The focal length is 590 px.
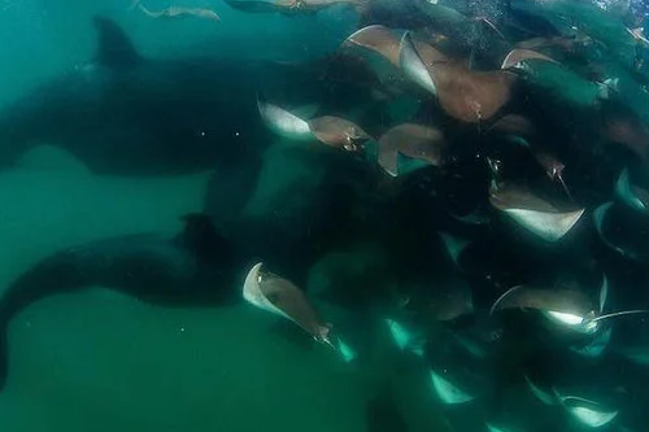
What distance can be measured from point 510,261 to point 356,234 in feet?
5.36

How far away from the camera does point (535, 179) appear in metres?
5.34

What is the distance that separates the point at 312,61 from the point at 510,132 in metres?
2.97

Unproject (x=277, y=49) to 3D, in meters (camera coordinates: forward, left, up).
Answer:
(9.52, 0.77, 2.70)

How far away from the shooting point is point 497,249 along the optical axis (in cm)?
563

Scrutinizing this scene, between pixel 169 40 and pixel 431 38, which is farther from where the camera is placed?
pixel 169 40

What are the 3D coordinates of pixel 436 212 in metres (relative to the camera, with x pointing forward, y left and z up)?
(5.73, -1.10, 0.04)

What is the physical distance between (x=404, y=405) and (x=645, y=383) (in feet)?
9.19

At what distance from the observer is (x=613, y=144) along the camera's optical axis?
6.25 m

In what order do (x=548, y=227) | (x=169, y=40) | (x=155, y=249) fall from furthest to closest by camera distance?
(x=169, y=40) > (x=155, y=249) > (x=548, y=227)

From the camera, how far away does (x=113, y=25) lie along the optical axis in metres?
8.42

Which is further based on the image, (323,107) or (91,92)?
(91,92)

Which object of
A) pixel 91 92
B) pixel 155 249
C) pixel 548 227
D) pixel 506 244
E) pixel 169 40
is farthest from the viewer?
pixel 169 40

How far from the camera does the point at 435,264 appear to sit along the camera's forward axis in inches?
228

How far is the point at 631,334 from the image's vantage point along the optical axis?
20.6 ft

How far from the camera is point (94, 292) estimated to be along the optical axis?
7.44 meters

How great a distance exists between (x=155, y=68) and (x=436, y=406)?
6.26 m

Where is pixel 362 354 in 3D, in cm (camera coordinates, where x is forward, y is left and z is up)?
(642, -42, -151)

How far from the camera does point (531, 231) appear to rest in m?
4.87

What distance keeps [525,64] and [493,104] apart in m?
0.49

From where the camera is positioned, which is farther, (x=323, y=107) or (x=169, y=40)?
(x=169, y=40)

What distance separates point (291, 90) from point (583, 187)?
3541mm

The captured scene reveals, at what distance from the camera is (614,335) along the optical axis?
6.08 meters
